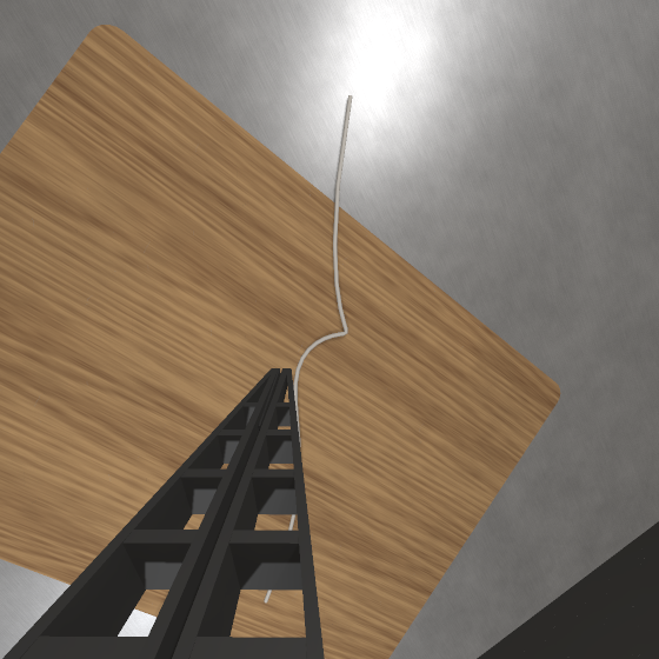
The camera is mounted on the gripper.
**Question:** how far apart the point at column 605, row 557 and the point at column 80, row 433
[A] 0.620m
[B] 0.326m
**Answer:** [A] 0.620m

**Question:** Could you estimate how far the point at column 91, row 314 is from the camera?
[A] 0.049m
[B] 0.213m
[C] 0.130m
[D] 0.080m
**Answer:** [B] 0.213m

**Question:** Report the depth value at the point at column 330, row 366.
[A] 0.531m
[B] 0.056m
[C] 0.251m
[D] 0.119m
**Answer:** [C] 0.251m

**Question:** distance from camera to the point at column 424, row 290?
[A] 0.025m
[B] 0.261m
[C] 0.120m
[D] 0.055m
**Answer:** [B] 0.261m

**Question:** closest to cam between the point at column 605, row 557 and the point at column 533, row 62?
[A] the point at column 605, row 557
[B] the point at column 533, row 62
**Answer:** [B] the point at column 533, row 62

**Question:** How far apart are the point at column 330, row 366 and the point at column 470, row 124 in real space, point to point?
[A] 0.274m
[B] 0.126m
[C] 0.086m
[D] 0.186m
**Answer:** [A] 0.274m

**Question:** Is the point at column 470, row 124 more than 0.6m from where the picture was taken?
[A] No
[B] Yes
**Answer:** [A] No

